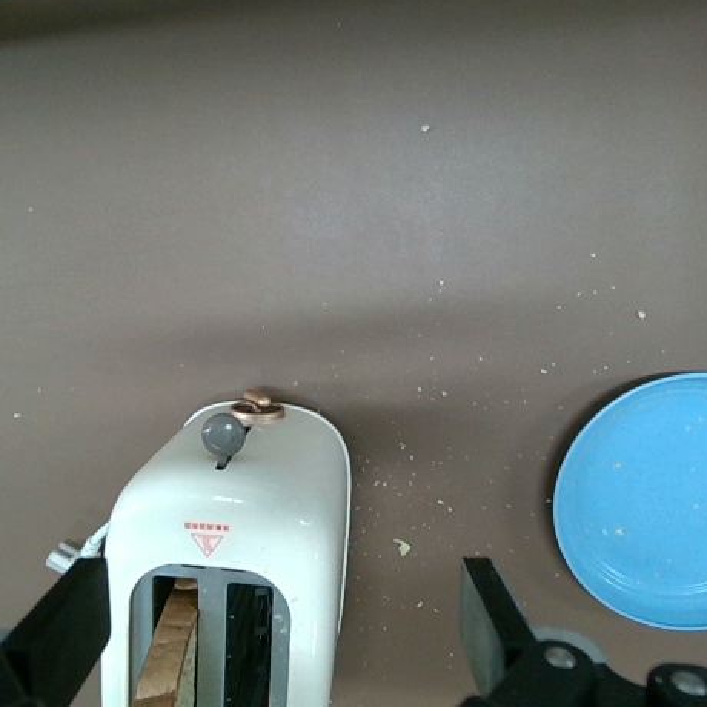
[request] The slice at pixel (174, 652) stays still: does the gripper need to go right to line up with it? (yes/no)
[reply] no
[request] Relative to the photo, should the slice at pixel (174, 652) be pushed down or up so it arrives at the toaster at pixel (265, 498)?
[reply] up
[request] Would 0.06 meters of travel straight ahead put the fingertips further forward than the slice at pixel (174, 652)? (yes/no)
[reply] no
